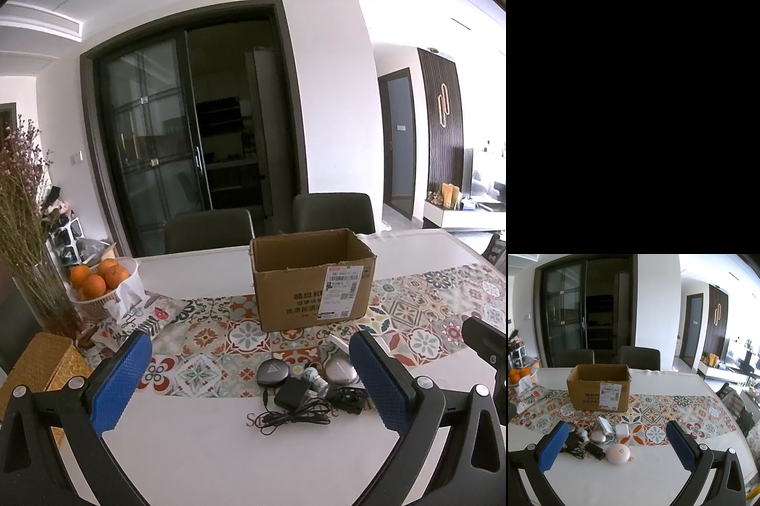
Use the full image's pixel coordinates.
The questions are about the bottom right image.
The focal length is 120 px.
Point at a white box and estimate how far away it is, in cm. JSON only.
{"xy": [605, 425], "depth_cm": 39.5}
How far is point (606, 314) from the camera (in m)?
1.877
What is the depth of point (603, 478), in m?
0.269
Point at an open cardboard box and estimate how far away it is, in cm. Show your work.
Pixel: (598, 391)
Endpoints: (567, 387), (630, 388)
Span in the image = √((630 − 567)² + (388 − 387)²) = 63 px
Real span ≈ 23.5 cm
Depth = focal length × real span / span in the image = 120 × 23.5 / 63 = 44.8 cm
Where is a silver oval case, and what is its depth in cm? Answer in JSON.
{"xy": [598, 436], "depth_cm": 36.6}
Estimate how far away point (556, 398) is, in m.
0.563
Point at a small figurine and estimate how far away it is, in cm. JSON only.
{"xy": [584, 435], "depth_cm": 36.6}
